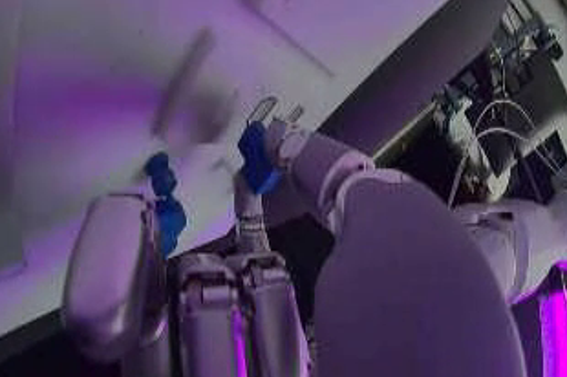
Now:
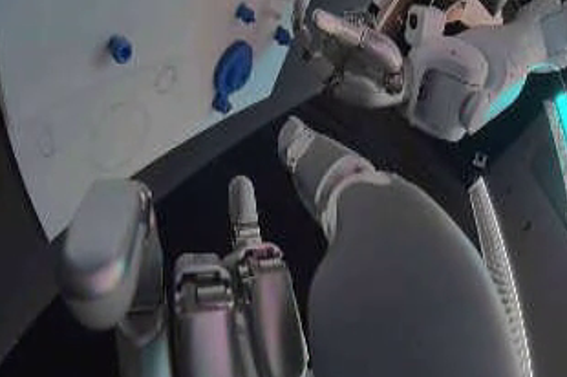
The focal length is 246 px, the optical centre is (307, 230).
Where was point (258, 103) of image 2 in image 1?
[207, 241]
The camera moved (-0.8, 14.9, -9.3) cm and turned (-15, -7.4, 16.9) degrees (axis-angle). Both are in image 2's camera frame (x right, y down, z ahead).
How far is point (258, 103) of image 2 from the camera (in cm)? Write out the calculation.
In image 1: (207, 241)
Lens distortion: too large to triangulate
Estimated depth ≈ 42.9 cm
